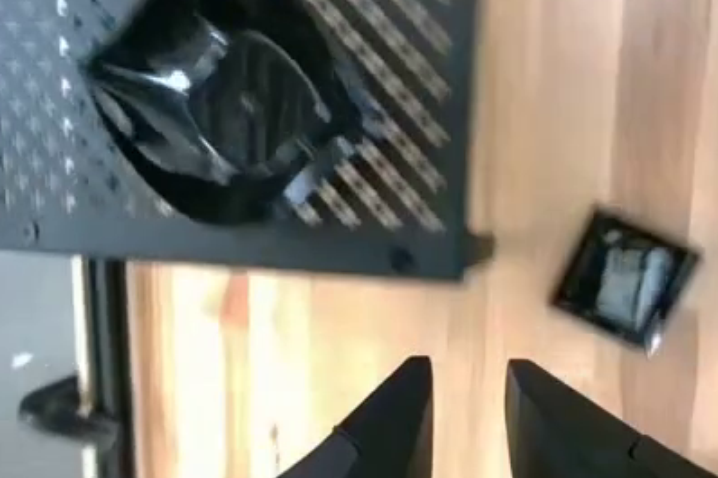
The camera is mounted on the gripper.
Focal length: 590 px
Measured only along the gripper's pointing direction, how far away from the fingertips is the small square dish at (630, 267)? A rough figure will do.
Measured along the approach axis, the fingertips are short of the small square dish at (630, 267) by 8 in.
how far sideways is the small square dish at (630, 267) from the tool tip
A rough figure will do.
The lateral shift required before the jaws line up with the small square dish at (630, 267) is 4 in to the right.
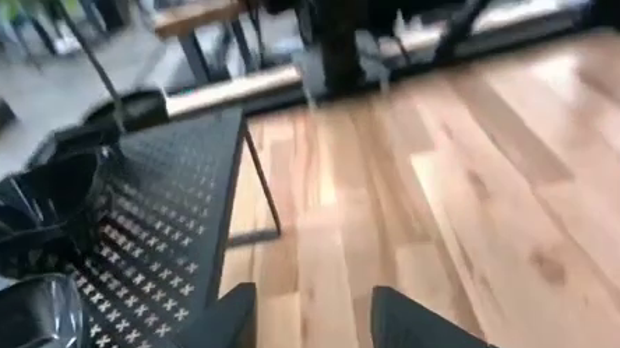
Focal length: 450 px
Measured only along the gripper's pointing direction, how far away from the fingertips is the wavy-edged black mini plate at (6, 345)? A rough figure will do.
Measured along the approach axis, the fingertips are short of the wavy-edged black mini plate at (6, 345) by 4 in.
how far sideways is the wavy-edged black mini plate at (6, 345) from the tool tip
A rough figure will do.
The lateral shift required before the jaws line up with the wavy-edged black mini plate at (6, 345) is 6 in to the left.
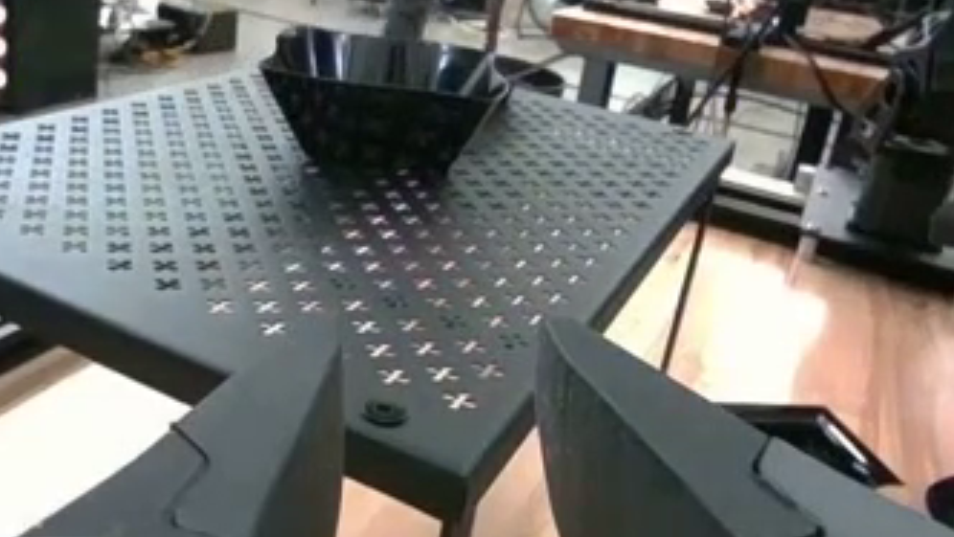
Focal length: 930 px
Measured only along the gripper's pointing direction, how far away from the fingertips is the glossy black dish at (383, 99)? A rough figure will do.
Measured along the approach axis, the fingertips are short of the glossy black dish at (383, 99) by 9 in.
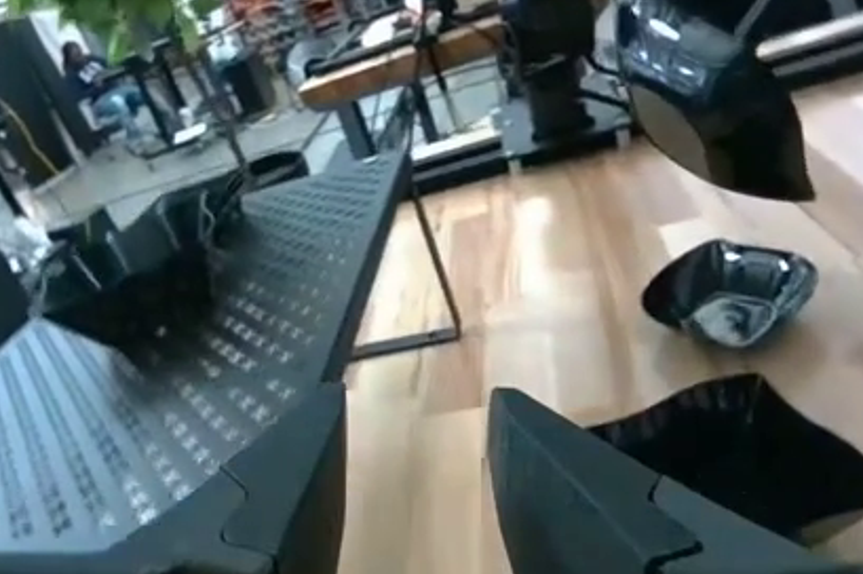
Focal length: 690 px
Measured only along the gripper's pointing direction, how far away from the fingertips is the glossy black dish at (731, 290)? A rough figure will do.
Measured along the approach axis, the fingertips are short of the glossy black dish at (731, 290) by 11 in.
